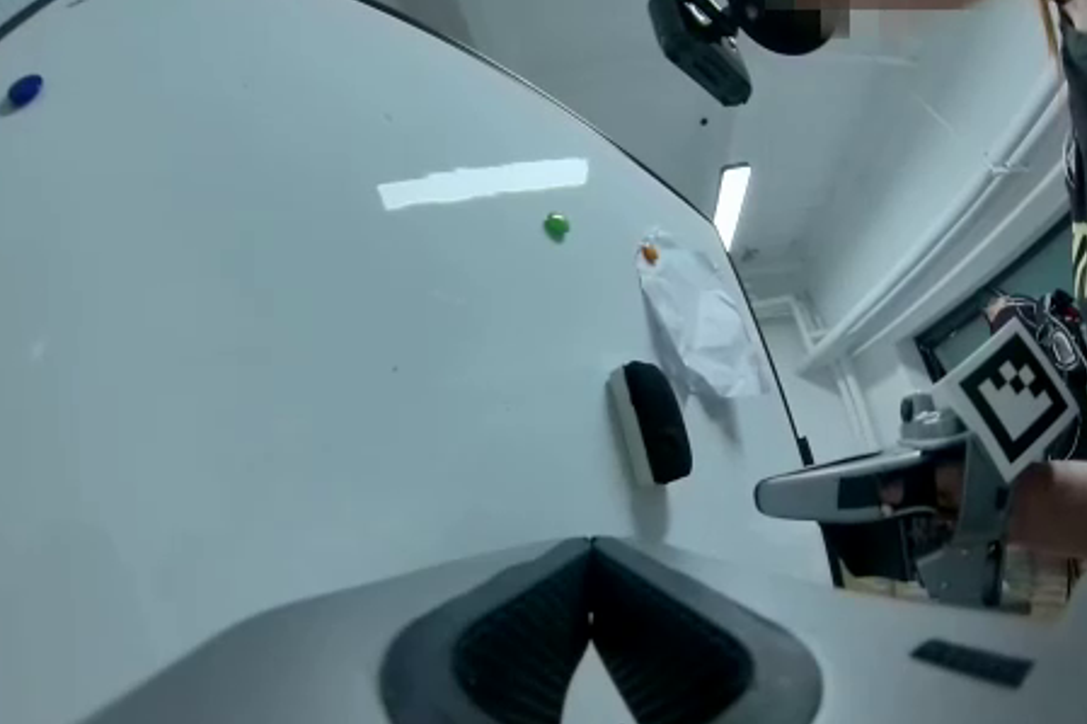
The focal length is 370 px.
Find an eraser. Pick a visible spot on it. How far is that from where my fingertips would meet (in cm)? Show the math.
Where the fingertips would meet: at (610, 534), depth ~ 11.0 cm
Eraser: at (654, 424), depth ~ 30.3 cm
Ahead = object depth - fingertip depth = 30.3 - 11.0 = 19.3 cm
Right of the fingertips ~ 5.0 cm
Down from the fingertips ~ -0.3 cm
Total distance = sqrt(ahead**2 + right**2 + down**2) = sqrt(19.3**2 + 5.0**2 + (-0.3)**2) = 19.9 cm
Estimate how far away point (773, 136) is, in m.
2.241
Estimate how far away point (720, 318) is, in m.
0.533
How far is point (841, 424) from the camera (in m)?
3.135
